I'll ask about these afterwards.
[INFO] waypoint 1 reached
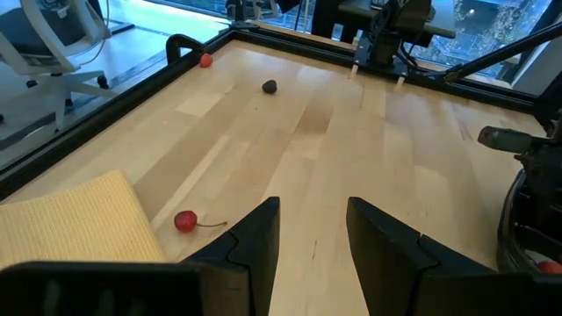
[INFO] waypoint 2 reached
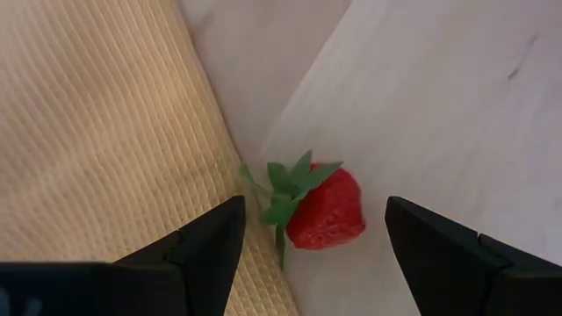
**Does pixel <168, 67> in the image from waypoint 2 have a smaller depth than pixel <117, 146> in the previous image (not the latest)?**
yes

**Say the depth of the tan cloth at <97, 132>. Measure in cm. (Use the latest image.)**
10.9 cm

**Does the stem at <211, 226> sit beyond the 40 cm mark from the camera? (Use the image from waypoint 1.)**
no

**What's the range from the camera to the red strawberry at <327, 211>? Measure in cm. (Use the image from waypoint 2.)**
10.9 cm

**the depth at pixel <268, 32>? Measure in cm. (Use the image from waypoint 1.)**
73.4 cm

